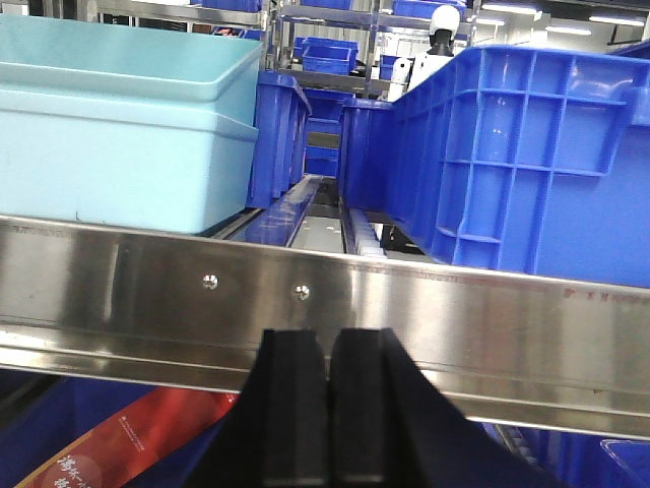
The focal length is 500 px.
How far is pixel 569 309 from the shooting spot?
1.016 feet

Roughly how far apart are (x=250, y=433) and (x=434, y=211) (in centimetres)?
36.6

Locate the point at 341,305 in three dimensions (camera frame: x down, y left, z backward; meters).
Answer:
(0.048, -0.011, -0.310)

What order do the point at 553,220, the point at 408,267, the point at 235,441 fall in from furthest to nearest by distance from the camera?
the point at 553,220 → the point at 408,267 → the point at 235,441

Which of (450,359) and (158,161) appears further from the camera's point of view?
(158,161)

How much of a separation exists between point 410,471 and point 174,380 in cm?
25.6

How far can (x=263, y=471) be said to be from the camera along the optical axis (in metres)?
0.071

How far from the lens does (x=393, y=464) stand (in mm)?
78

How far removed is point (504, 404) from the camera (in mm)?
318

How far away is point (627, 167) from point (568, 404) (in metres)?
0.168

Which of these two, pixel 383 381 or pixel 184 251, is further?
pixel 184 251

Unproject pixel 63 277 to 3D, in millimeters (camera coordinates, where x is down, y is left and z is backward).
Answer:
(30, 161, -311)

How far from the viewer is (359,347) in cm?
10.5

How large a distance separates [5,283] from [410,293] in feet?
0.821

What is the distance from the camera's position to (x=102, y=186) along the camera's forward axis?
0.405 meters

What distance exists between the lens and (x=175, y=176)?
16.03 inches

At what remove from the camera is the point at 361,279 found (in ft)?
1.006

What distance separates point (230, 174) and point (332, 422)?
1.431ft

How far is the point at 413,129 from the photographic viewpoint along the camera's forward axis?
1.880 ft

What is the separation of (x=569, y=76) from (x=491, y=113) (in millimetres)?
53

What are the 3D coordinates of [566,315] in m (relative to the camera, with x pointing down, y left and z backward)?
(0.054, -0.148, -0.310)

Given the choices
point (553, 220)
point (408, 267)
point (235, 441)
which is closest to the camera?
point (235, 441)

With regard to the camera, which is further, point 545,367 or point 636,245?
point 636,245
